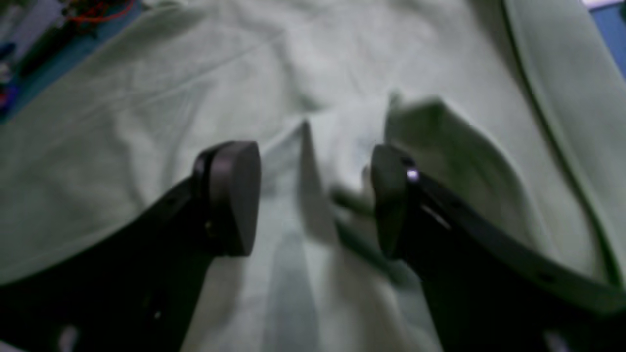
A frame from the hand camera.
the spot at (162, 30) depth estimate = 26.2 cm
